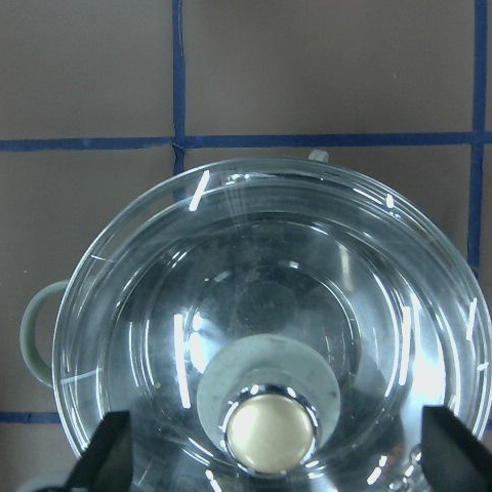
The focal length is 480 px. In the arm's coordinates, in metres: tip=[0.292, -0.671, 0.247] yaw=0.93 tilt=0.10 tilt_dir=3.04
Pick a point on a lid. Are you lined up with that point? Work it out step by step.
Lid: pixel (243, 373)
Spot straight below the gripper: (271, 380)
Offset right in the image ≈ -0.013 m
Offset up in the image ≈ -0.001 m
Image right, in the arm's axes = (cos(yaw), sin(yaw)) = (cos(0.93), sin(0.93)) = (0.598, 0.802)
Image up, in the arm's axes = (-sin(yaw), cos(yaw)) = (-0.802, 0.598)
Move = offset right × image right + offset up × image up = -0.013 × (0.598, 0.802) + (-0.001) × (-0.802, 0.598) = (-0.007, -0.011) m
New position = tip + move = (0.292, -0.671) + (-0.007, -0.011) = (0.285, -0.682) m
Distance to move = √((-0.007)² + (-0.011)²) = 0.013 m
Lined up (within 0.02 m)? 0.013 < 0.02, so yes
